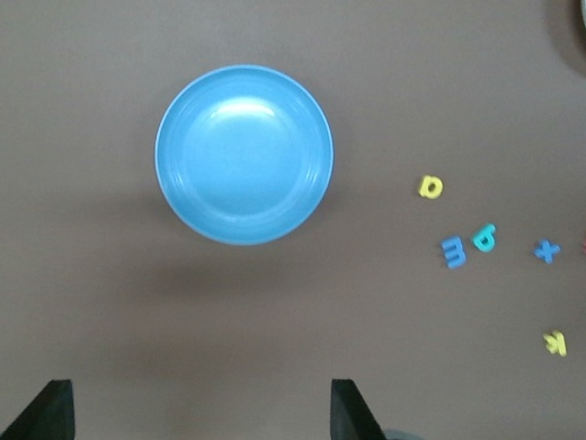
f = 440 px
width (the blue plate @ x=243, y=144)	8 inches
the blue plate @ x=243, y=144 distance from viewpoint	20 inches
